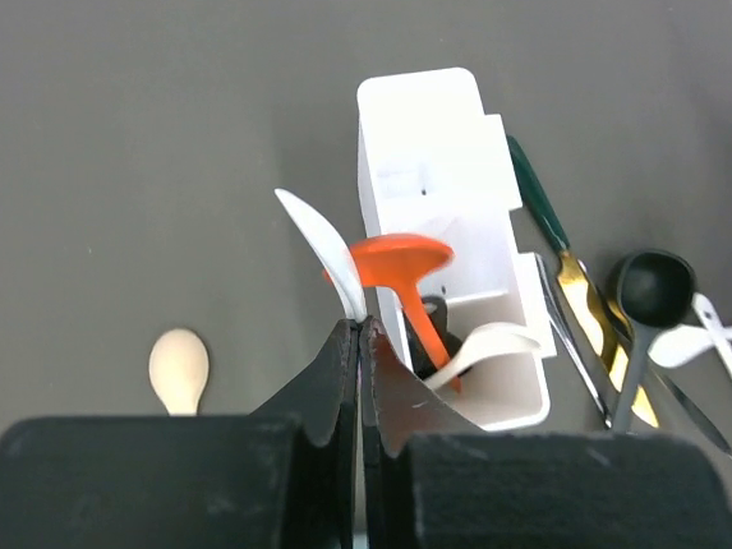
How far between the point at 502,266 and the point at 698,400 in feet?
0.63

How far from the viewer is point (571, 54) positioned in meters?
0.34

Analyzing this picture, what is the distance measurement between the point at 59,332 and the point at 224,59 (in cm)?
19.9

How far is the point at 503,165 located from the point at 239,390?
0.19m

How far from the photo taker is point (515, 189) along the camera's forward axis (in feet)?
0.68

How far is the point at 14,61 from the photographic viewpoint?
31.3 centimetres

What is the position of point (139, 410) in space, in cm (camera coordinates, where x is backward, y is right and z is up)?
(-28.3, -12.9, -7.8)

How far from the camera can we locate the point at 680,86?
34.0 cm

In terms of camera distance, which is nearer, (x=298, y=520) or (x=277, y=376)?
(x=298, y=520)

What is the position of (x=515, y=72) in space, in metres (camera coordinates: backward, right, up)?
(-0.334, 0.101, 0.136)

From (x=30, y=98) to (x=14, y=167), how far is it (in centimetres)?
4.7

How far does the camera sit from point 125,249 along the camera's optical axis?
0.30 meters

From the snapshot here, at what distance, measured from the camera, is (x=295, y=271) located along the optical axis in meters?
0.30

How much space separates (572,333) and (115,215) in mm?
288

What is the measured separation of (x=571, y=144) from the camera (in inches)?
12.89

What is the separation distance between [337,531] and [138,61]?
0.34 meters

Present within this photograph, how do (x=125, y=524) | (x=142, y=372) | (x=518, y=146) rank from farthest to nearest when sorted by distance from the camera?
1. (x=518, y=146)
2. (x=142, y=372)
3. (x=125, y=524)

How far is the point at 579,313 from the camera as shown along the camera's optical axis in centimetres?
30.6

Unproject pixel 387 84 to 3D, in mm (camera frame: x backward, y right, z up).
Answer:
(-211, 9, 81)

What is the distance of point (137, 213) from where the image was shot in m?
0.30

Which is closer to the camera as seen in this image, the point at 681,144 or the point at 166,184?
the point at 166,184

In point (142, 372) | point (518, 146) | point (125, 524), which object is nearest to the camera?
point (125, 524)
